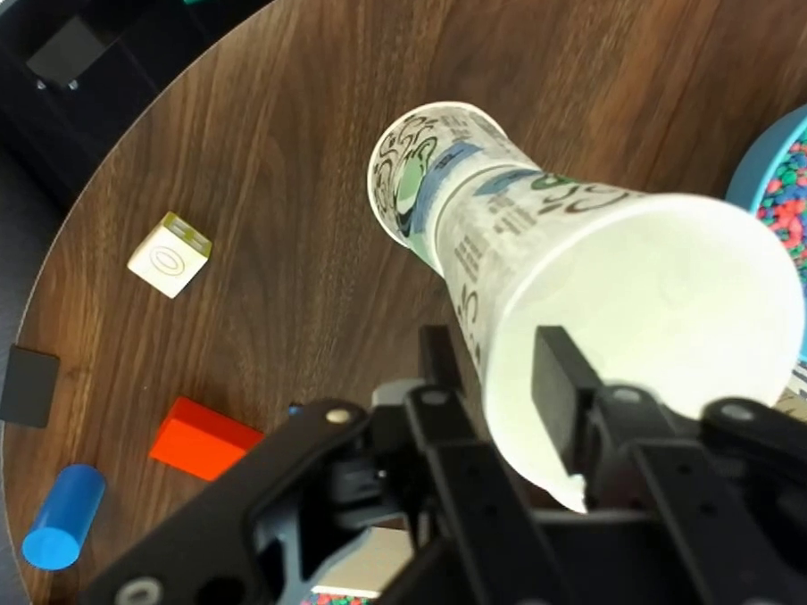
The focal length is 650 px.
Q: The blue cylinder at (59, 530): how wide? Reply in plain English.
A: The blue cylinder at (59, 530) is approximately 3.1 centimetres in width.
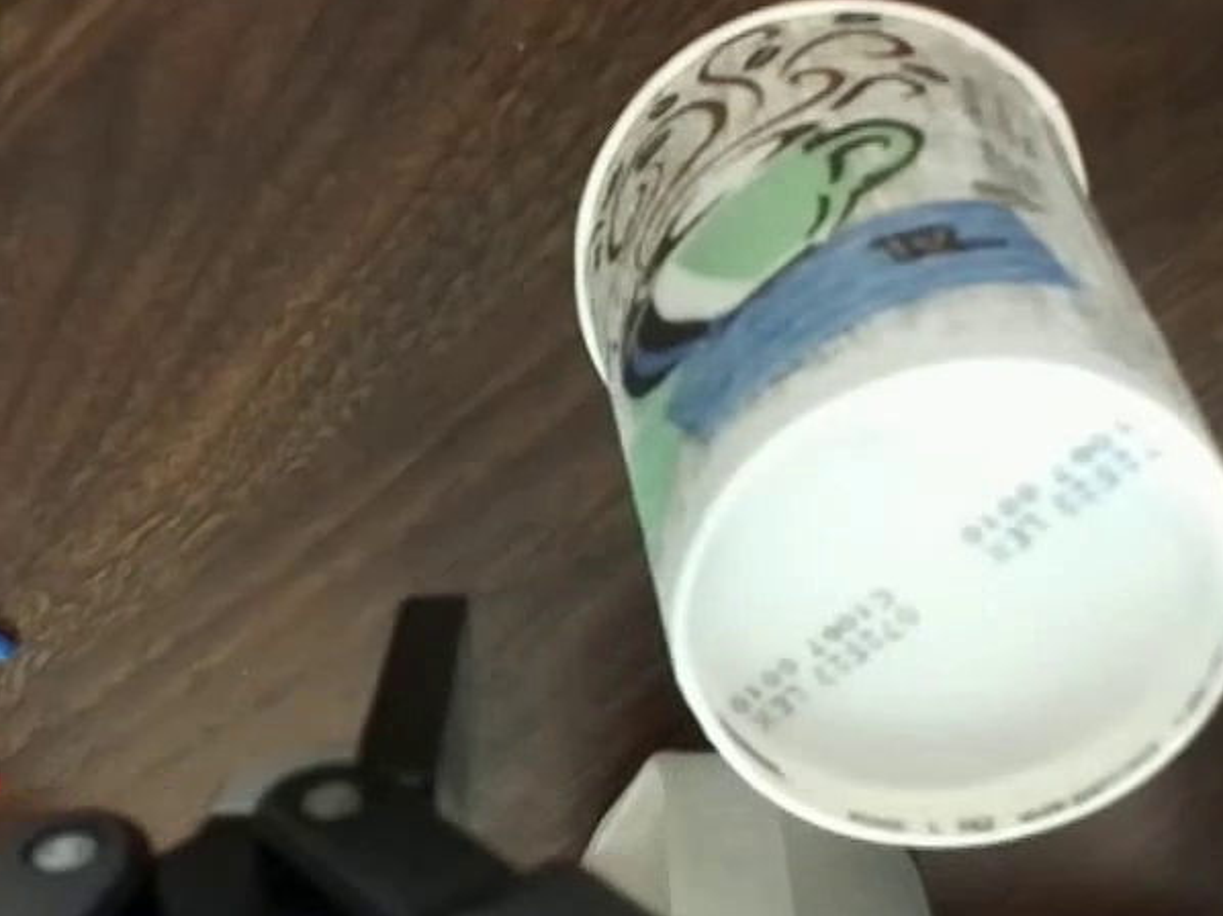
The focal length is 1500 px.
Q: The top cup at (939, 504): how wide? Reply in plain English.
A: The top cup at (939, 504) is approximately 5.9 centimetres in width.
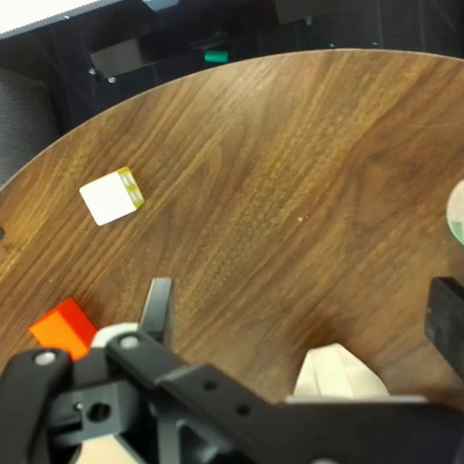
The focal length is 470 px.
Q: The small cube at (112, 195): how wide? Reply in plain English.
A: The small cube at (112, 195) is approximately 3.9 centimetres in width.
